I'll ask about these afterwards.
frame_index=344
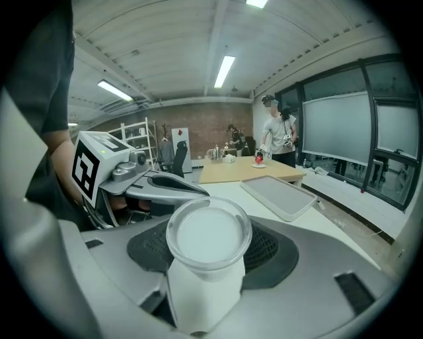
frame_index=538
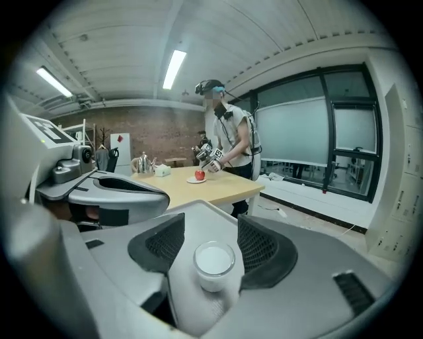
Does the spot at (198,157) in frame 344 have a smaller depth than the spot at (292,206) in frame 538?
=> No.
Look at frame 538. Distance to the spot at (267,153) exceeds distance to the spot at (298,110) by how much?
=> 78 cm.
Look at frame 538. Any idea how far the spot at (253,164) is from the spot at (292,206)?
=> 135 cm.
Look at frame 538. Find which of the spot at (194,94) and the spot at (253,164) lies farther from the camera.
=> The spot at (194,94).
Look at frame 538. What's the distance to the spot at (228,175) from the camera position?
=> 91 cm.
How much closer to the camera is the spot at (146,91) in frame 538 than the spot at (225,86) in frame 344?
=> 57 cm.
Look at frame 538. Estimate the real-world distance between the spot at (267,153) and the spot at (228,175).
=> 181 cm.
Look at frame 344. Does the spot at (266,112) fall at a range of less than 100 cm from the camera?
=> No.
